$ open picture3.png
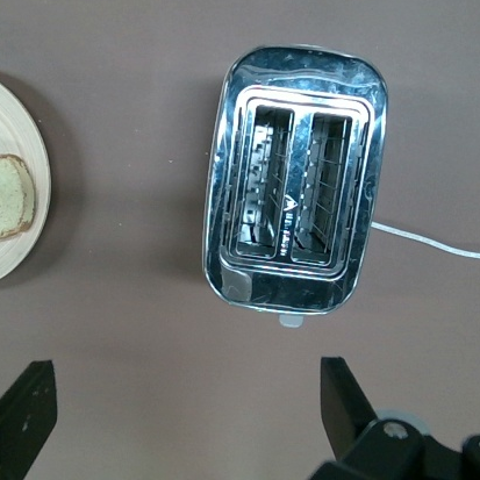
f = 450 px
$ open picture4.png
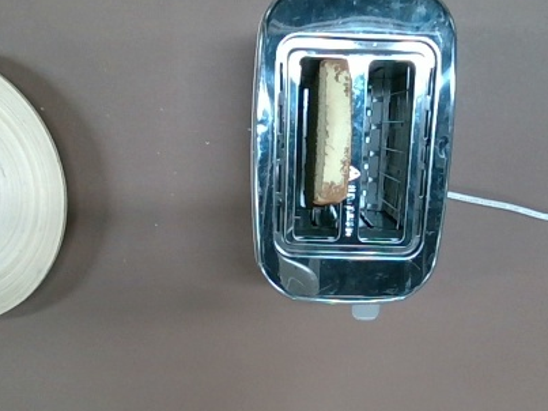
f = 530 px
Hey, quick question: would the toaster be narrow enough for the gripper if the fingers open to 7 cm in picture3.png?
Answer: no
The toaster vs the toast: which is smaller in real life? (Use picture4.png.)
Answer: toast
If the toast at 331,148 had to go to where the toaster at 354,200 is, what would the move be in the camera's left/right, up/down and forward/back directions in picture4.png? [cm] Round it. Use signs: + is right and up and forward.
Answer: [+2, -3, +5]
